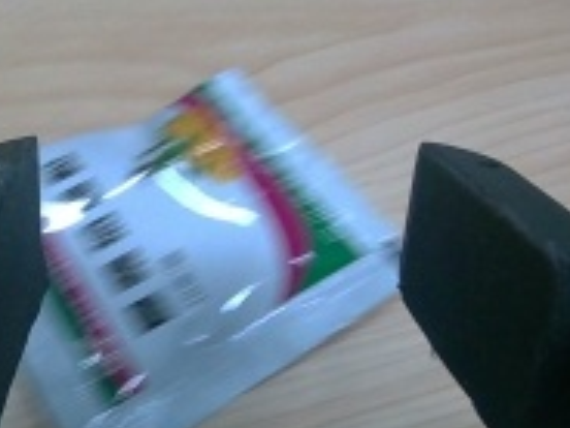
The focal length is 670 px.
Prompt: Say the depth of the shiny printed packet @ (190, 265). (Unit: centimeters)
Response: Around 14.1 cm

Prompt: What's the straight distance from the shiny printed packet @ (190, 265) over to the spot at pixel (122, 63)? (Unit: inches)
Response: Around 2.6 in

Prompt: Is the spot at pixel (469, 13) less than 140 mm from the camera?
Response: No

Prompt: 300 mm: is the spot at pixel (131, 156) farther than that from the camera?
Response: No

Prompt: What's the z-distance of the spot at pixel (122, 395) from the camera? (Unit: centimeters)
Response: Around 12.4 cm

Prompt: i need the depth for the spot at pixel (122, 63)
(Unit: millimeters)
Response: Around 174 mm

